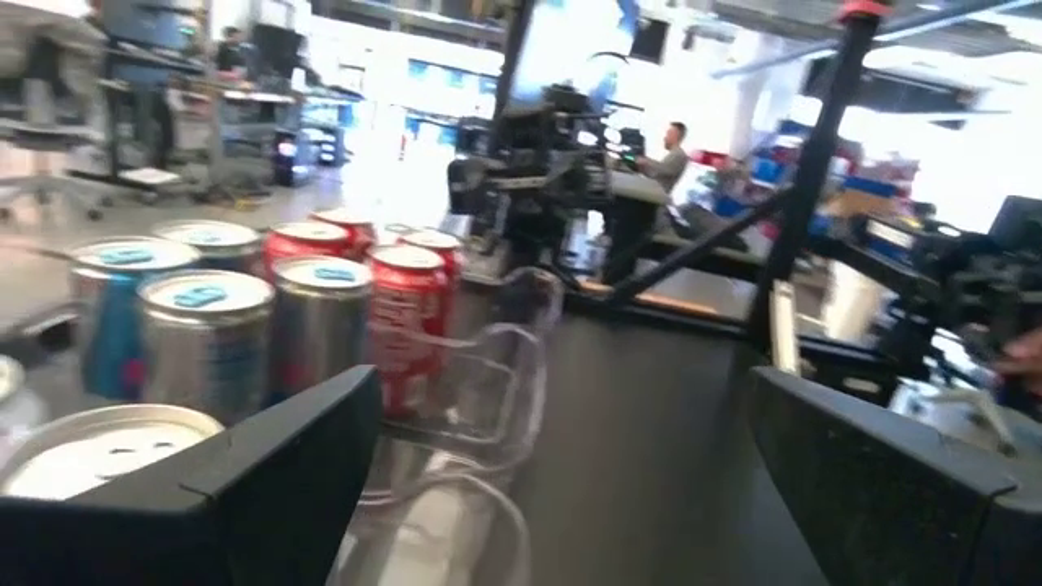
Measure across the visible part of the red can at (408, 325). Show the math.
True span: about 13.2 cm
Edges: (408, 246), (408, 415)
Span in the image = 415 - 246 = 169 px
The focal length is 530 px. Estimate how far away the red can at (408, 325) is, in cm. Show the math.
Depth = focal length * true span / span in the image = 530 * 13.2 / 169 = 41.4 cm
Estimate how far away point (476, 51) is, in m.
3.81
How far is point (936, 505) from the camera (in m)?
0.07
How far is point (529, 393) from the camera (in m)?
0.48
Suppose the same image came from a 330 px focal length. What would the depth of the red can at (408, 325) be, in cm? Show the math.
Depth = focal length * true span / span in the image = 330 * 13.2 / 169 = 25.8 cm
